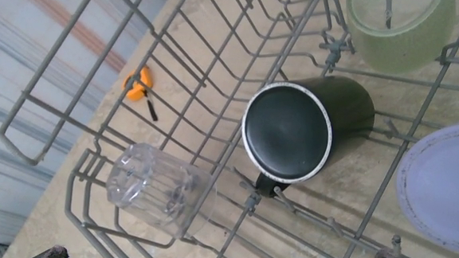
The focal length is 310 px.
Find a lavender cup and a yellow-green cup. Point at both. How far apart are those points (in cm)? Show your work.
Lavender cup: at (444, 187), depth: about 14.8 cm
Yellow-green cup: at (400, 16), depth: about 20.4 cm
Difference in the image plane: about 10.8 cm
Depth difference = 20.4 - 14.8 = 5.6 cm
Total distance = sqrt(difference in the image plane^2 + depth difference^2) = sqrt(10.8^2 + 5.6^2) = 12.2 cm
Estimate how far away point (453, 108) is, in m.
0.297
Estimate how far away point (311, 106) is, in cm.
22.6
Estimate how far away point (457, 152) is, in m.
0.144
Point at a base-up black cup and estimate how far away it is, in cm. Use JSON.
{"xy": [288, 131], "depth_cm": 24.7}
